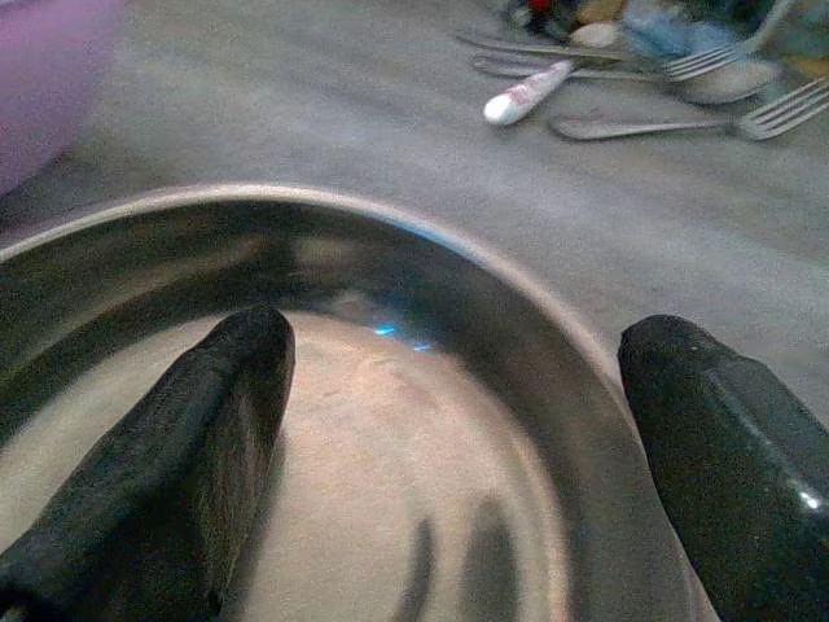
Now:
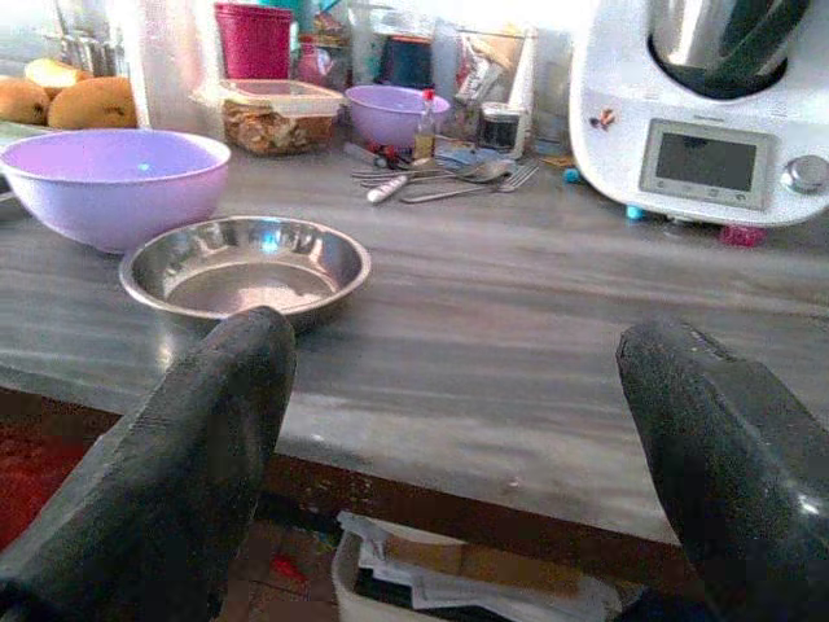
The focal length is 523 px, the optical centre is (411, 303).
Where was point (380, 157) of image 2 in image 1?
[520, 4]
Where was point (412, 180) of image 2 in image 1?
[575, 75]
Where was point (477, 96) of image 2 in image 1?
out of view
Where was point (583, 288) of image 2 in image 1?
out of view
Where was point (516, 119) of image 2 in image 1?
out of view
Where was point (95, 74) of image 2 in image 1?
out of view
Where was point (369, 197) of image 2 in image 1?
[490, 111]
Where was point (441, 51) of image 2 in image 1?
out of view
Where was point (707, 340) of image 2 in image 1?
on the gripper
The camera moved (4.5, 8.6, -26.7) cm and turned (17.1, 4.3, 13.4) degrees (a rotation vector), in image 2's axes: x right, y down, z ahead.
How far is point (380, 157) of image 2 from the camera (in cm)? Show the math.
Same point in image 1: (520, 4)
Lens distortion: small
Corrected for the turn = (520, 4) rotated by (-17.1, -4.3, -13.4) degrees = (423, 176)
Shift in x = 423 - 380 = 43 px
Pixels from centre = 423 - 411 = 12 px
Depth = (focal length * move right - pixels from centre * move ahead) / shift = (523 * 4.5 - 12 * (-26.7)) / 43 = (2353.5 - (-320.4)) / 43 = 2673.9 / 43 = 62.2 cm
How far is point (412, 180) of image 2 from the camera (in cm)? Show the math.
Same point in image 1: (575, 75)
Lens distortion: small
Corrected for the turn = (575, 75) rotated by (-17.1, -4.3, -13.4) degrees = (487, 221)
Shift in x = 487 - 412 = 75 px
Pixels from centre = 487 - 411 = 76 px
Depth = (focal length * move right - pixels from centre * move ahead) / shift = (523 * 4.5 - 76 * (-26.7)) / 75 = (2353.5 - (-2029.2)) / 75 = 4382.7 / 75 = 58.4 cm
